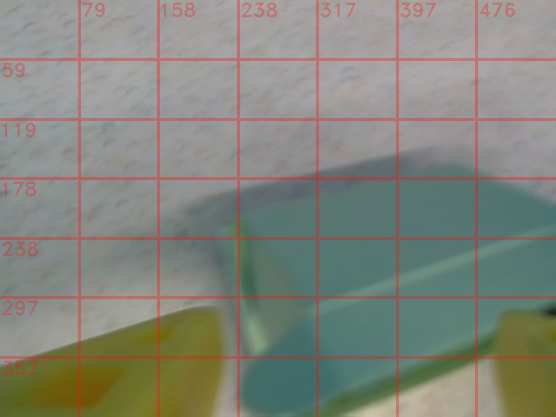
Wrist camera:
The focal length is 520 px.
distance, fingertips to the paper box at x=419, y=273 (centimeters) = 12.0
